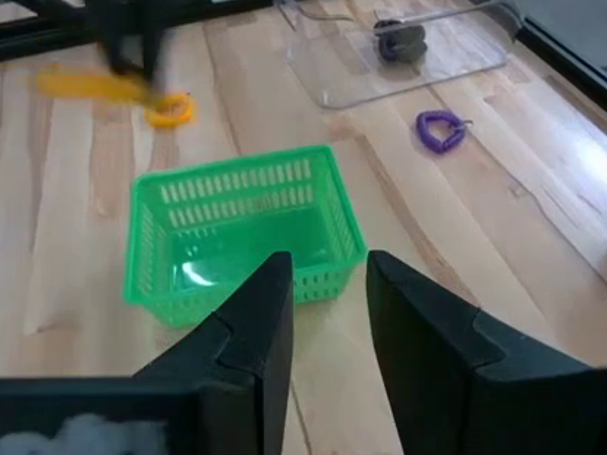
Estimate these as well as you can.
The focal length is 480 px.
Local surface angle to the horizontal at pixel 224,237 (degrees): 3
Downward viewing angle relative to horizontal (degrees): 51
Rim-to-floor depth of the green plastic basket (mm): 56
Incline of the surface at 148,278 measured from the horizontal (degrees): 79
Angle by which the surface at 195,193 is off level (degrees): 82
